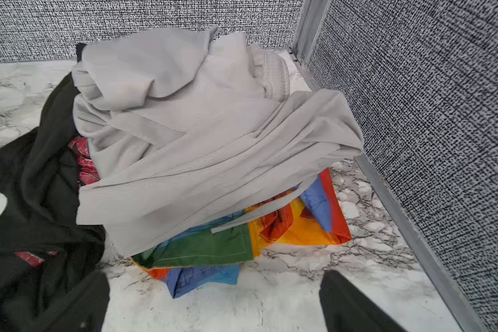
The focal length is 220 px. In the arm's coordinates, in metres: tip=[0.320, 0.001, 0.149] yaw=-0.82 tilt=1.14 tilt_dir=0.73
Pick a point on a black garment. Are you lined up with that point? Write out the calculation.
Black garment: pixel (4, 292)
Spot straight below the gripper: (207, 320)
Gap right in the picture ≈ -0.165 m
Gap up in the picture ≈ 0.016 m
Picture right, in the arm's axes = (cos(yaw), sin(yaw)) = (cos(-0.82), sin(-0.82)) = (0.682, -0.731)
Picture up, in the arm's axes = (-sin(yaw), cos(yaw)) = (0.731, 0.682)
Move = gap right * picture right + gap up * picture up = -0.165 * (0.682, -0.731) + 0.016 * (0.731, 0.682) = (-0.101, 0.132) m
Target = tip + move = (0.320, 0.001) + (-0.101, 0.132) = (0.219, 0.133) m
Length of the move = sqrt((-0.101)^2 + 0.132^2) = 0.166 m
Lined up (within 0.02 m)? 0.166 >= 0.02, so no
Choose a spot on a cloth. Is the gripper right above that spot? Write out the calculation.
Cloth: pixel (203, 142)
Spot straight below the gripper: (207, 320)
Gap right in the picture ≈ -0.007 m
Gap up in the picture ≈ 0.112 m
Picture right, in the arm's axes = (cos(yaw), sin(yaw)) = (cos(-0.82), sin(-0.82)) = (0.682, -0.731)
Picture up, in the arm's axes = (-sin(yaw), cos(yaw)) = (0.731, 0.682)
Move = gap right * picture right + gap up * picture up = -0.007 * (0.682, -0.731) + 0.112 * (0.731, 0.682) = (0.077, 0.082) m
Target = tip + move = (0.320, 0.001) + (0.077, 0.082) = (0.397, 0.083) m
Length of the move = sqrt(0.077^2 + 0.082^2) = 0.112 m
Lined up (within 0.02 m)? 0.112 >= 0.02, so no
